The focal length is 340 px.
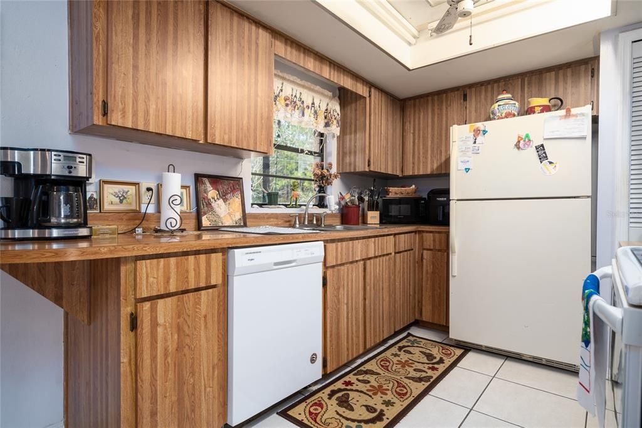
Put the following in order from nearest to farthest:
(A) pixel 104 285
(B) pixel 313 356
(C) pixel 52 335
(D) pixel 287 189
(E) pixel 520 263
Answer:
1. (A) pixel 104 285
2. (C) pixel 52 335
3. (B) pixel 313 356
4. (E) pixel 520 263
5. (D) pixel 287 189

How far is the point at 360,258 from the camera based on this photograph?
95.2 inches

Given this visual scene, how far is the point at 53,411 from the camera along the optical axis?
5.23ft

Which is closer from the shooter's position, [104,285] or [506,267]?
[104,285]

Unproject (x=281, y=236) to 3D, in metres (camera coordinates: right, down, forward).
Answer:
(-0.21, 0.12, 1.83)

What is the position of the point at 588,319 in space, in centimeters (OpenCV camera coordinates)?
(66, 26, 84)

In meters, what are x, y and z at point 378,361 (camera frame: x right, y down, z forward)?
(0.41, 1.06, 2.43)

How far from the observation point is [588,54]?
2592 mm

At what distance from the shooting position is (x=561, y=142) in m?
2.32

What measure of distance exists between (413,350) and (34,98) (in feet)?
9.17

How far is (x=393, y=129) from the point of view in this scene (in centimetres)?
356

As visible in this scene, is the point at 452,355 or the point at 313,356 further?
the point at 452,355

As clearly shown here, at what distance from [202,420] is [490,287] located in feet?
7.06

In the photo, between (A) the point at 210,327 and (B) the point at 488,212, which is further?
(B) the point at 488,212

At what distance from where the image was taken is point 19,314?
1.52 meters

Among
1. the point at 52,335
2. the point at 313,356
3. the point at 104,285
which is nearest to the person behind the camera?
the point at 104,285

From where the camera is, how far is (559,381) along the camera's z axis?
2195 millimetres

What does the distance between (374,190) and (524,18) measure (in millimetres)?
1871

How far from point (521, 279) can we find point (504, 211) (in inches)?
19.8

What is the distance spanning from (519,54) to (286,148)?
6.45 ft

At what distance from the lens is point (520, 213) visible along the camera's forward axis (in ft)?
8.09

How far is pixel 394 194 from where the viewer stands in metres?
3.45

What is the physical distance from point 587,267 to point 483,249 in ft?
2.09
